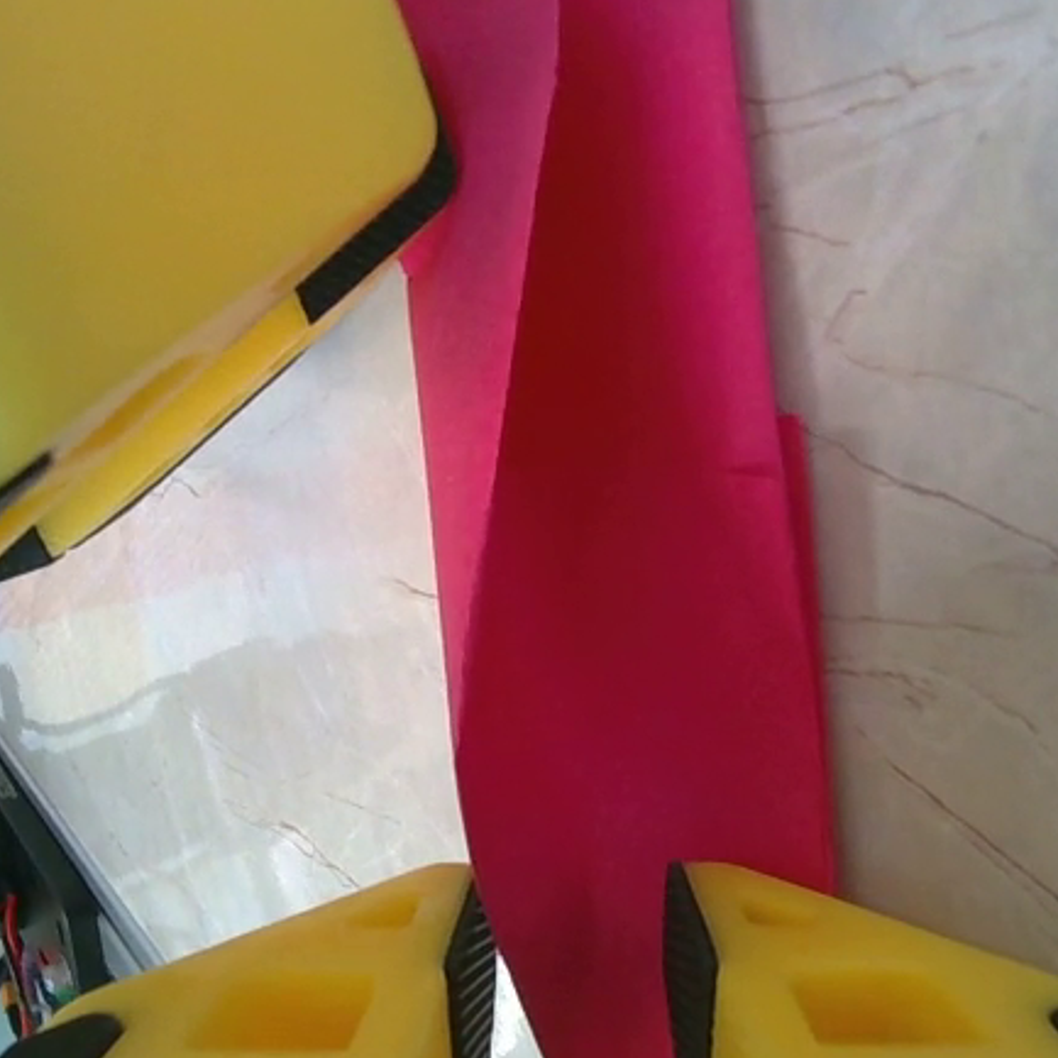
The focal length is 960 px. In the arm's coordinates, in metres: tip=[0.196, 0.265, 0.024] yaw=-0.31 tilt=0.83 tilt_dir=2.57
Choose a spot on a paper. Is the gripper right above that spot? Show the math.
Paper: at (631, 648)
Where the gripper would land: (641, 872)
Gap right in the image ≈ -0.003 m
Gap up in the image ≈ 0.024 m
Image right, in the arm's axes = (cos(yaw), sin(yaw)) = (cos(-0.31), sin(-0.31)) = (0.952, -0.305)
Image up, in the arm's axes = (-sin(yaw), cos(yaw)) = (0.305, 0.952)
Move = gap right × image right + gap up × image up = -0.003 × (0.952, -0.305) + 0.024 × (0.305, 0.952) = (0.004, 0.024) m
Goal = tip + move = (0.196, 0.265) + (0.004, 0.024) = (0.200, 0.289) m
Length of the move = √(0.004² + 0.024²) = 0.024 m
Lined up (within 0.02 m)? 0.024 ≥ 0.02, so no
